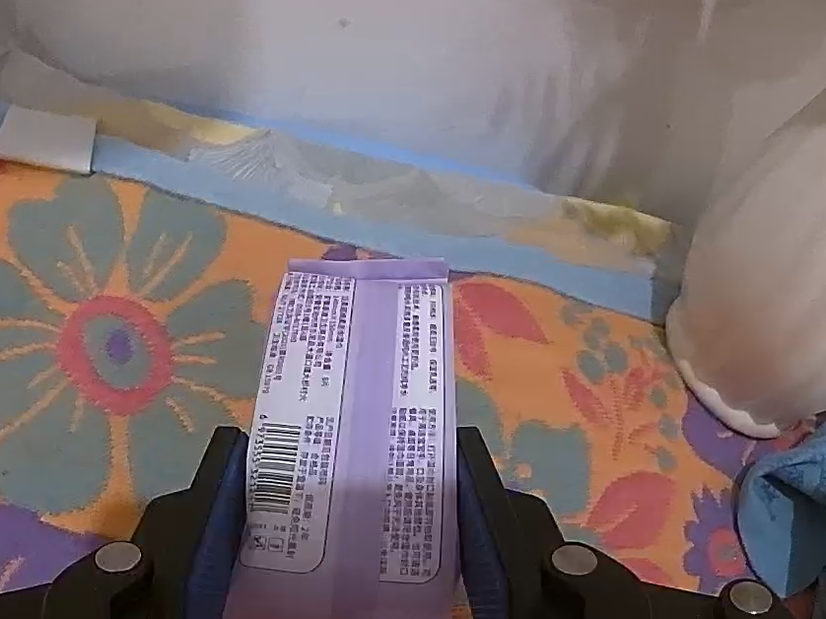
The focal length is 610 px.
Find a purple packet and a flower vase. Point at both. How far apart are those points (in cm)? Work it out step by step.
Purple packet: pixel (351, 534), depth ≈ 9.1 cm
Flower vase: pixel (811, 267), depth ≈ 14.3 cm
Offset in the image plane ≈ 14.9 cm
Depth offset = 14.3 - 9.1 = 5.2 cm
Straight-line distance = √(offset in the image plane² + depth offset²) = √(14.9² + 5.2²) = 15.8 cm
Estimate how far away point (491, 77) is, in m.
0.252
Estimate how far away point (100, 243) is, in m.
0.180
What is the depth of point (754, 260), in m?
0.161
